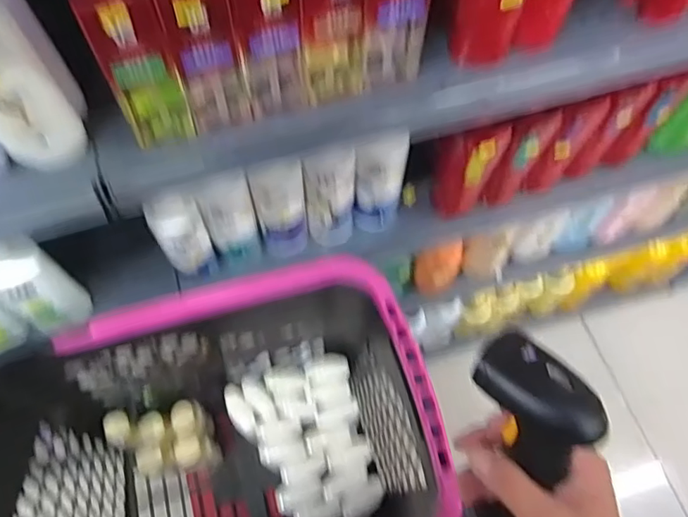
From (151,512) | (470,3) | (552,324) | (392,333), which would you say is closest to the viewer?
(470,3)

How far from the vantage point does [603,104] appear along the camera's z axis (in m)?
0.797

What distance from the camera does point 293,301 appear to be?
1.009 meters

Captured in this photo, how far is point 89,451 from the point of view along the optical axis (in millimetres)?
925

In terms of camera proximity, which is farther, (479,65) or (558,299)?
(558,299)

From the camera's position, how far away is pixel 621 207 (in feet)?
3.822

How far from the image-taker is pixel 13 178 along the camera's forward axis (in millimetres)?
556

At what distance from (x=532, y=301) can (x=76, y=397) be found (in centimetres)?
106.0

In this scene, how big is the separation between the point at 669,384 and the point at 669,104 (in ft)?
4.643

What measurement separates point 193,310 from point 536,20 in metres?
0.551

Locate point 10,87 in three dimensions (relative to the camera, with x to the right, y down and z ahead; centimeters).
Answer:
(-28.3, -14.5, 46.0)

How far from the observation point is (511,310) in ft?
4.622

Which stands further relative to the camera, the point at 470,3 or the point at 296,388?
the point at 296,388

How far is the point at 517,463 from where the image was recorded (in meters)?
0.401

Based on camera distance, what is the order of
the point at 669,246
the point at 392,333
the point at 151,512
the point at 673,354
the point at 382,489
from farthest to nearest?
the point at 673,354 → the point at 669,246 → the point at 151,512 → the point at 382,489 → the point at 392,333

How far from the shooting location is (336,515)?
35.49 inches

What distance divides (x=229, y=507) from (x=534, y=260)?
2.705 feet

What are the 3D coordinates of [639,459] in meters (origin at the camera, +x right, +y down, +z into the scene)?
(0.789, 0.538, 1.534)

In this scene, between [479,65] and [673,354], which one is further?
[673,354]

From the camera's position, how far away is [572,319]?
5.226 ft

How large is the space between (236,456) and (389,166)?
0.634m

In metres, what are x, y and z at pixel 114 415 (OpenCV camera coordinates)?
(-0.397, 0.272, 0.936)

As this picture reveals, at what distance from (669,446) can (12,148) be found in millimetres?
2288
